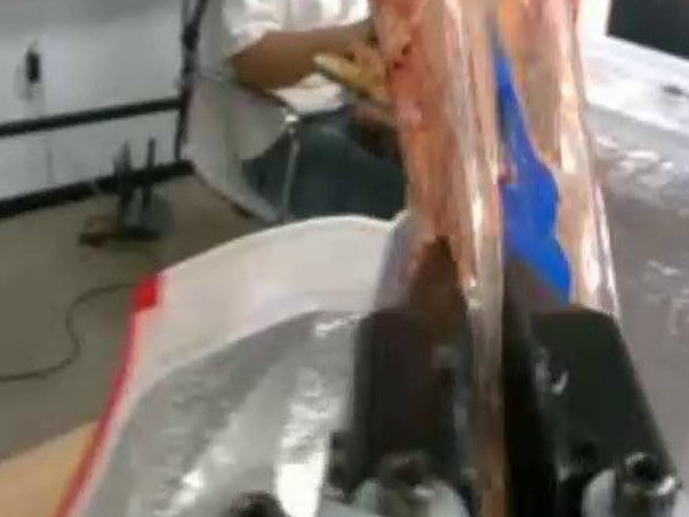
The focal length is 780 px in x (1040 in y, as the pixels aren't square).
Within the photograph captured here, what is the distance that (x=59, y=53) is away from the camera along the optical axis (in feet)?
9.82

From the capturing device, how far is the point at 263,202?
2.00 m

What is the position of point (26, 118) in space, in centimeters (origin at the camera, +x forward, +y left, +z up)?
(297.8, 116.9, 38.7)

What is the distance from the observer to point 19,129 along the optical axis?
2.90 m

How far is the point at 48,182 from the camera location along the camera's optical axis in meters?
3.05

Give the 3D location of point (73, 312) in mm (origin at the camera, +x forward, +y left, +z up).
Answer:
(2526, 851, -130)

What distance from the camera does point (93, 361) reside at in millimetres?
2324

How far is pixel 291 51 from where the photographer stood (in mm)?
1772

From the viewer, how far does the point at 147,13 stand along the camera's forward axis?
318.2cm

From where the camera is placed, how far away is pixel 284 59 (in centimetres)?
178.5

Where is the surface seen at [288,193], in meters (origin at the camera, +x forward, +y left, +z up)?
(1.946, 0.132, 0.121)

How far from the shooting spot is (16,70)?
2907 millimetres
